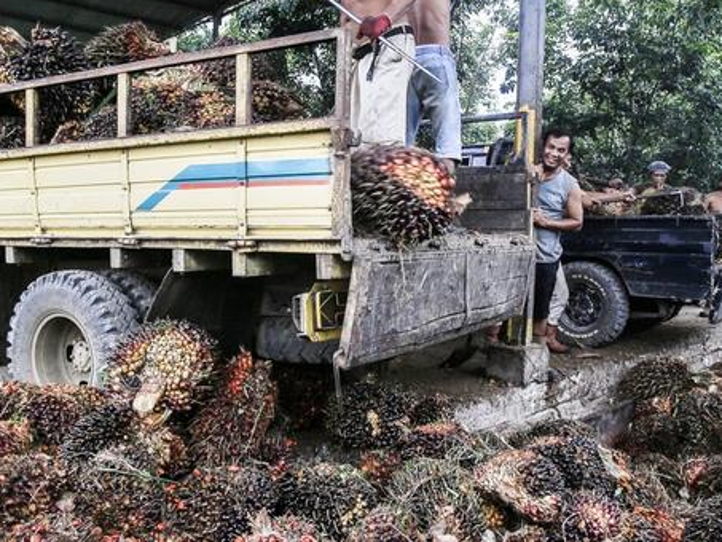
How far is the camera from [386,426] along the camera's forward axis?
3528mm

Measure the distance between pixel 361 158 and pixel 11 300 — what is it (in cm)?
305

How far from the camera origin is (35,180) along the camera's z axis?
13.8ft

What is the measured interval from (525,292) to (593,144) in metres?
9.40

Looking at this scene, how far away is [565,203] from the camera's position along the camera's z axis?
214 inches

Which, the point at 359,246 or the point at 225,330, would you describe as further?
the point at 225,330

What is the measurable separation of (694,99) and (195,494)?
11.2 meters

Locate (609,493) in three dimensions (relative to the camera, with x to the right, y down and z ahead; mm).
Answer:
(1090, 973, 3256)

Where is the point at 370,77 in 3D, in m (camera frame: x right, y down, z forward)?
(0.06, -1.10, 4.25)

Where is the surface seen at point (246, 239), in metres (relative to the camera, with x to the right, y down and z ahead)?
(-0.51, -0.14, 3.34)

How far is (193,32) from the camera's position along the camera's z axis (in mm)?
17003

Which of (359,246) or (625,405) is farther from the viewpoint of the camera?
(625,405)

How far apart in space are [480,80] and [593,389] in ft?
57.0

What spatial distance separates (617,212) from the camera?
7.02 metres

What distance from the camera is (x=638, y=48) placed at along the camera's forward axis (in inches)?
461

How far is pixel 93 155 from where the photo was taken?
3.91 meters

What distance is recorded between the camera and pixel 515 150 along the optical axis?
16.0ft

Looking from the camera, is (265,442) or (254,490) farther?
(265,442)

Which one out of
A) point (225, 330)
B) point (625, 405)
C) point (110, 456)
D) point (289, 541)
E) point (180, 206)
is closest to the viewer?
point (289, 541)

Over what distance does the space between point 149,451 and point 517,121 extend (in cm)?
314

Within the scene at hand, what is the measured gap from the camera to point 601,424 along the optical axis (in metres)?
5.43

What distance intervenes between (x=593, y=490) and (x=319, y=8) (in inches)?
427

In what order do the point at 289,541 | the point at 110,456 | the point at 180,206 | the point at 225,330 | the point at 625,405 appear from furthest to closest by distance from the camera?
the point at 625,405 → the point at 225,330 → the point at 180,206 → the point at 110,456 → the point at 289,541
